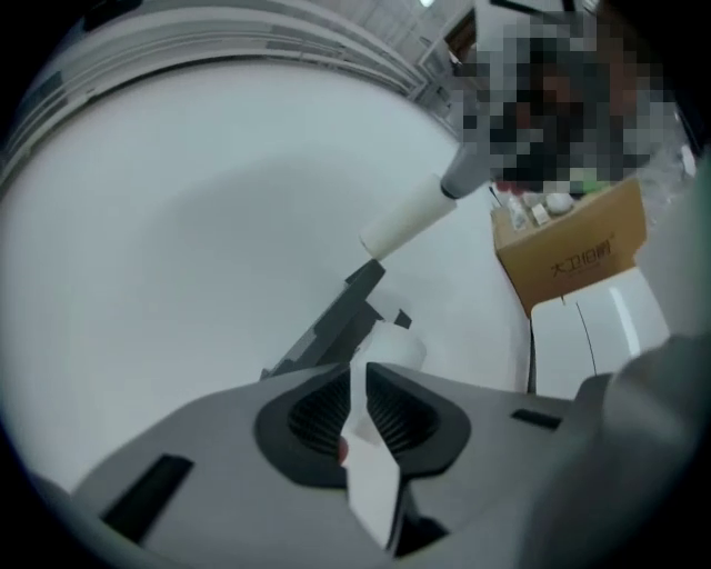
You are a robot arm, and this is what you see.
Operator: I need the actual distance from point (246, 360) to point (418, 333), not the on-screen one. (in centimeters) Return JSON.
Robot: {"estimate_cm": 28.6}
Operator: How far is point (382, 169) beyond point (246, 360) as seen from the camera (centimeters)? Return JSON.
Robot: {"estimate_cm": 28.0}
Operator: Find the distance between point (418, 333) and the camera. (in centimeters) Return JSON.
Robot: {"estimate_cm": 30.4}
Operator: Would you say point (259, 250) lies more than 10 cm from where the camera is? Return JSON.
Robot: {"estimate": true}
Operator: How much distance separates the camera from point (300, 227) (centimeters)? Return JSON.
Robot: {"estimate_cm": 25.8}
